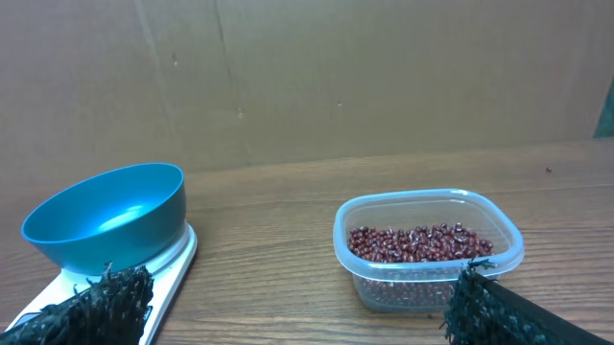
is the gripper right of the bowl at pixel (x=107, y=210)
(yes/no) Yes
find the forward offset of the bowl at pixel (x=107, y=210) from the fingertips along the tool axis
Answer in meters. 0.283 m
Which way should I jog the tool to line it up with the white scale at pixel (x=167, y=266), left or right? Left
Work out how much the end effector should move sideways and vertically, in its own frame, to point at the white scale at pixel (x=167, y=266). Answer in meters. Left: 0.157 m, down: 0.175 m
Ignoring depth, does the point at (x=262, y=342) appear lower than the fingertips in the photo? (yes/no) Yes
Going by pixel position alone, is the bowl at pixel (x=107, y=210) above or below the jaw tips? Above
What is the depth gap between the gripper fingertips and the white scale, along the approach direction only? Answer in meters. 0.203 m
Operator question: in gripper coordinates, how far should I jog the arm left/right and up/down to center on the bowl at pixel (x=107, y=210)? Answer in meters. Left: 0.266 m, down: 0.150 m
